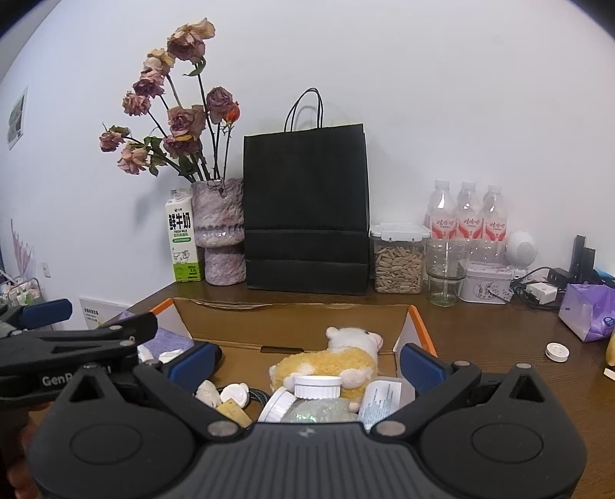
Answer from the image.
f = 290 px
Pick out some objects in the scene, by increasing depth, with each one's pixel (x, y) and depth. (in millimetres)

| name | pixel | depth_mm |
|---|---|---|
| white bottle cap | [308, 387] | 212 |
| white bottle cap | [281, 401] | 213 |
| yellow plush toy | [351, 354] | 261 |
| white bottle cap | [239, 392] | 267 |
| cardboard box | [252, 338] | 383 |
| clear glass cup | [447, 261] | 501 |
| clear plastic bottle | [494, 210] | 511 |
| clear snack container | [399, 248] | 522 |
| white bottle cap | [443, 184] | 525 |
| clear plastic bottle | [470, 220] | 527 |
| clear plastic bottle | [441, 215] | 539 |
| black paper bag | [306, 208] | 544 |
| stone flower vase | [217, 208] | 581 |
| milk carton | [187, 261] | 671 |

